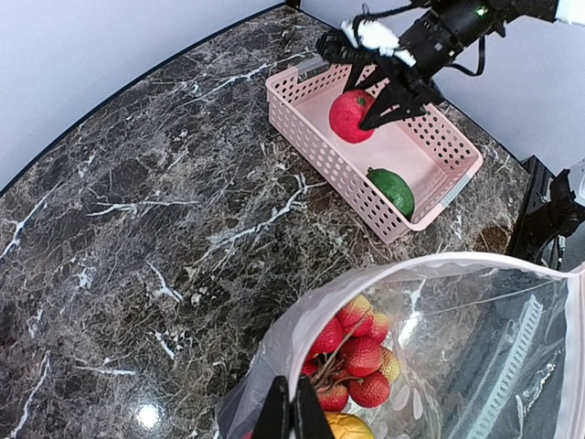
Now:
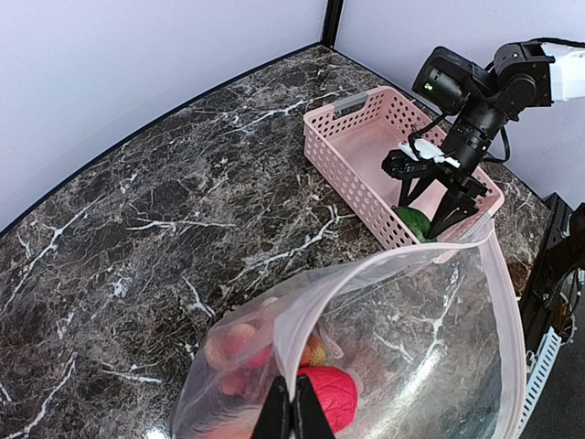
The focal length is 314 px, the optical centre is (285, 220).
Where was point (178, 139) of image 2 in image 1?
[135, 114]
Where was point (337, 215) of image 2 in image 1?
[305, 184]
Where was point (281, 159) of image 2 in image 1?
[243, 128]
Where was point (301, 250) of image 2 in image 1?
[268, 224]
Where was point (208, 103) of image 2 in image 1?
[166, 73]
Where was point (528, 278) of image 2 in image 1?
[508, 244]
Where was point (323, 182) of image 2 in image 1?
[289, 150]
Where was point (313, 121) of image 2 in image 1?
[277, 85]
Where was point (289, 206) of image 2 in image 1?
[253, 177]
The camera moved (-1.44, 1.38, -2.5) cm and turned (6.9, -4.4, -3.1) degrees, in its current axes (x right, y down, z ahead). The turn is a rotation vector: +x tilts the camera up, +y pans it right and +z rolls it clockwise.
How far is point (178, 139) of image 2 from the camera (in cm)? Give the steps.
Same point in image 1: (135, 114)
Lens distortion: too large to triangulate
Depth by eye ≈ 53.3 cm
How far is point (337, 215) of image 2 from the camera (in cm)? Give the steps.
Same point in image 1: (305, 184)
Lens distortion: small
Without the rotation = (305, 184) rotated by (-6.9, 4.4, 3.1) degrees = (330, 224)
Disparity in y = 224 - 215 = 9 px, too small to triangulate
Depth by eye ≈ 47.6 cm
